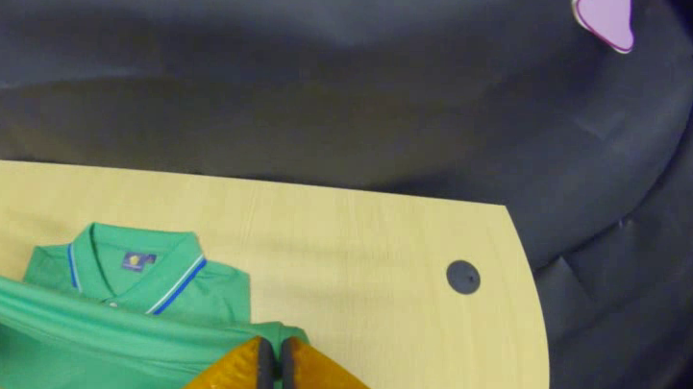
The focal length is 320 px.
The range from the camera to the point at column 421, row 139 is 0.380 m.
Looking at the point at column 113, row 17 and the point at column 510, row 294, the camera sits closer to the point at column 113, row 17.
Measured from the camera, the farther of the point at column 121, row 182 and the point at column 182, row 246 is the point at column 121, row 182.
The point at column 414, row 243 has a depth from the camera of 0.412 m.
The photo places the point at column 39, row 181 at a depth of 0.317 m.
The point at column 182, row 246 and the point at column 414, row 243 are 0.300 m apart.
